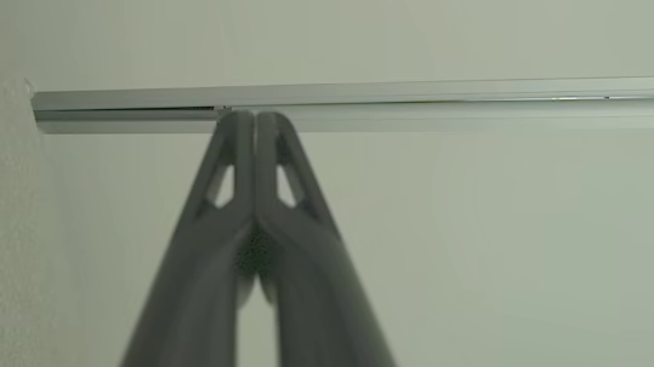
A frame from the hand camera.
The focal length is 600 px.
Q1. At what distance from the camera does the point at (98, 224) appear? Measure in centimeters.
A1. 83.8 centimeters

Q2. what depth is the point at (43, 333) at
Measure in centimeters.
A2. 41.7 centimeters

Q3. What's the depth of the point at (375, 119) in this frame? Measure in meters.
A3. 0.743 meters

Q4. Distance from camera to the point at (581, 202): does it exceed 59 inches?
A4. no

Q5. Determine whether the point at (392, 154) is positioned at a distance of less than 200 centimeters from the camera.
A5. yes

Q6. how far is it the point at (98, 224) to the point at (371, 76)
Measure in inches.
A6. 17.1 inches

